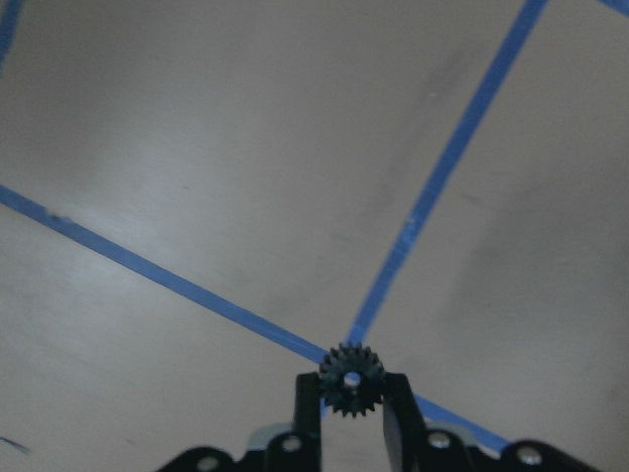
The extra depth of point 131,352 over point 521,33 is 5.9 cm.
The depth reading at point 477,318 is 25.7 cm.
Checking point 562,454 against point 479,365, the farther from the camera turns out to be point 479,365.
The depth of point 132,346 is 28.5 cm.
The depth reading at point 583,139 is 23.3 cm.
